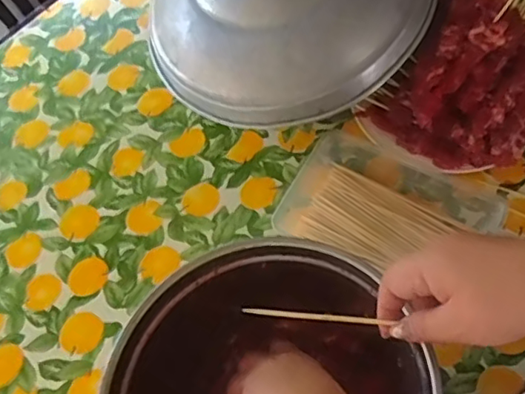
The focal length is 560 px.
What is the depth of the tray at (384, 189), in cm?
66.9
